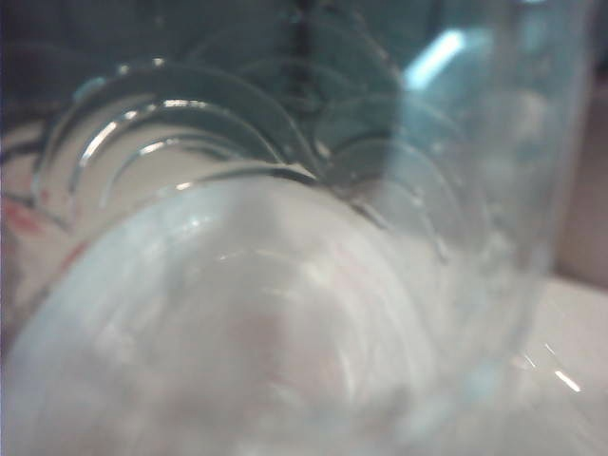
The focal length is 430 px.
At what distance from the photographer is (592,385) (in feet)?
0.830

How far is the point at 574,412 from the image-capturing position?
23.6 centimetres

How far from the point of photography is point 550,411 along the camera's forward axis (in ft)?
0.778

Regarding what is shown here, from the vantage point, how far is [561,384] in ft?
0.832

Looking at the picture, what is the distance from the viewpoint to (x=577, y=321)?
0.301 m

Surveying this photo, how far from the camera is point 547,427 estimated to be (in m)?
0.228
